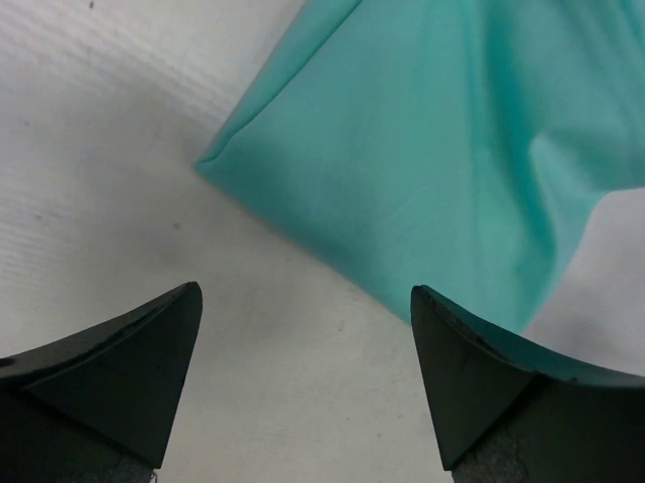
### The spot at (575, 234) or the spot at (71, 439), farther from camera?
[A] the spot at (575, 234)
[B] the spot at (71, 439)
[A] the spot at (575, 234)

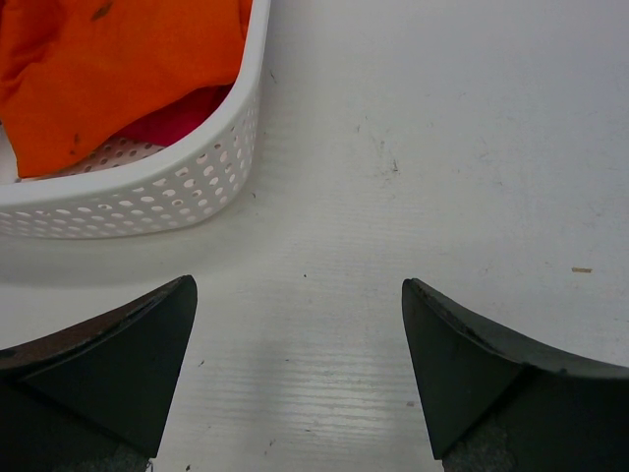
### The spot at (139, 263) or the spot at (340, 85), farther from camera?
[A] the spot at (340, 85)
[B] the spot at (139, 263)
[A] the spot at (340, 85)

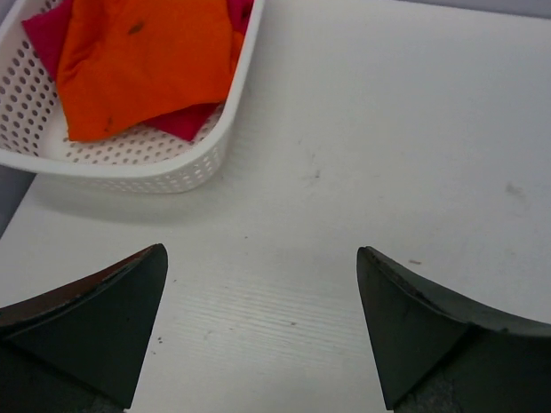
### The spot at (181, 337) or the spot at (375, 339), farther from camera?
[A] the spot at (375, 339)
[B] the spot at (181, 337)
[B] the spot at (181, 337)

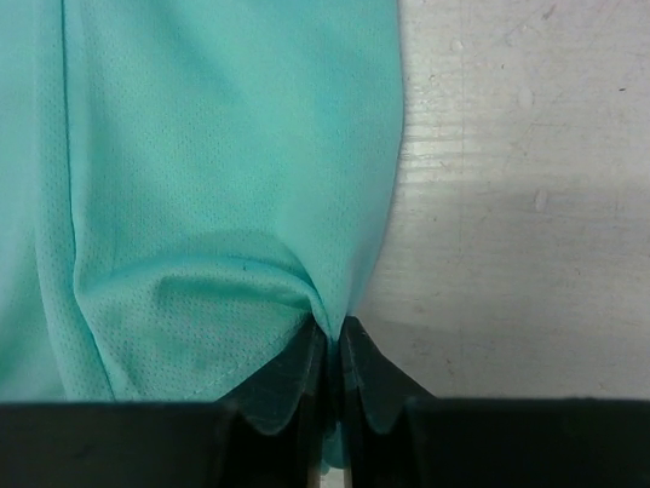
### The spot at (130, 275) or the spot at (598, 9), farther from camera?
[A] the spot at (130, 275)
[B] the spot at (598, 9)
[A] the spot at (130, 275)

